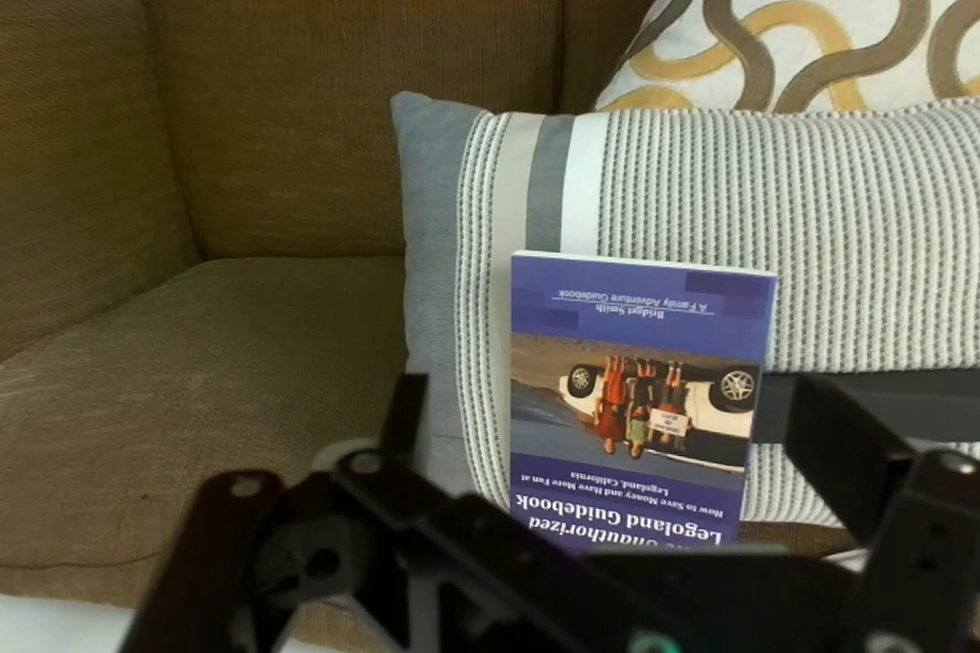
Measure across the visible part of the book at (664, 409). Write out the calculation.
True span: about 15.4 cm
Edge pixels: (511, 398), (753, 416)
Apparent span = sqrt((753 - 511)^2 + (416 - 398)^2) = 243 px
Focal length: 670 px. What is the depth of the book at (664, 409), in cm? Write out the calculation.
Depth = focal length * true span / apparent span = 670 * 15.4 / 243 = 42.5 cm
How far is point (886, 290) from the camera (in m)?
0.387
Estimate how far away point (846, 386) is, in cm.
39.9
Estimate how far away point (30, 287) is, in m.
0.866
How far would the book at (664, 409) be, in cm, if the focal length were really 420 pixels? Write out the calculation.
Depth = focal length * true span / apparent span = 420 * 15.4 / 243 = 26.6 cm
